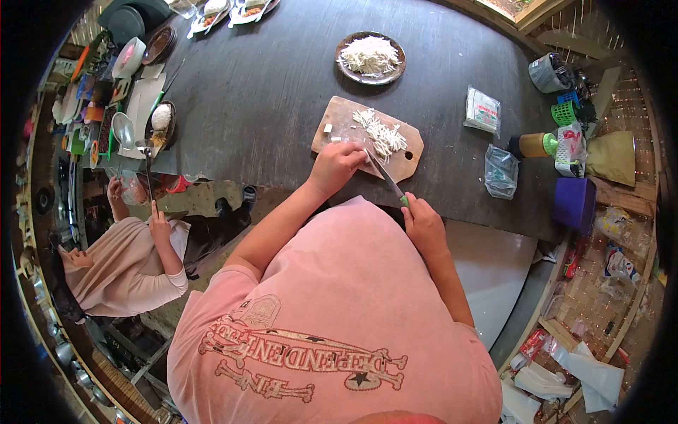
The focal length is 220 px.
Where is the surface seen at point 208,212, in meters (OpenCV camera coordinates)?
(-1.110, -0.067, 1.553)

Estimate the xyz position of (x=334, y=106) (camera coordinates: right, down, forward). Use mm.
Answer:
(-19, -289, 500)

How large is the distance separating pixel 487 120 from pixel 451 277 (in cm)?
45.3

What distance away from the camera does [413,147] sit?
524 millimetres

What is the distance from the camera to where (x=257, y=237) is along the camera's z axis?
431mm

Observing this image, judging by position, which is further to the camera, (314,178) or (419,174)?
(419,174)

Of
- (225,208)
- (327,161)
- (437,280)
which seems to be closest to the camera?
(437,280)

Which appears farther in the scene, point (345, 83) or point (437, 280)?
point (345, 83)

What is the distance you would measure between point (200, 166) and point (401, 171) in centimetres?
60.1

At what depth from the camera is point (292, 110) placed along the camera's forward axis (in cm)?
52.1

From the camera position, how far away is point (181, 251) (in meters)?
0.708

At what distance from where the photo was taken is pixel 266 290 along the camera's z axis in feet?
0.852

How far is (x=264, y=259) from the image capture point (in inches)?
16.65

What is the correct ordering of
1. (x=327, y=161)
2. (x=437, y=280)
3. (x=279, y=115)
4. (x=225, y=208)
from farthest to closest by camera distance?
(x=225, y=208), (x=279, y=115), (x=327, y=161), (x=437, y=280)

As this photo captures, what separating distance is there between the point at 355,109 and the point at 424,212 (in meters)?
0.309

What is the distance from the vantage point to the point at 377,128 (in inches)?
20.09

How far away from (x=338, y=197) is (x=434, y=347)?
0.430 m

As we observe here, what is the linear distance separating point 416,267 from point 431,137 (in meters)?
0.383

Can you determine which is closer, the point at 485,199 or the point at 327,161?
the point at 327,161

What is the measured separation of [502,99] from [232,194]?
5.862ft

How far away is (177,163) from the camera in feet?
1.834

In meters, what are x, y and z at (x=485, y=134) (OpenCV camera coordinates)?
(0.442, -0.264, 0.521)

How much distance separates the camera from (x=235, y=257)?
40.9 centimetres
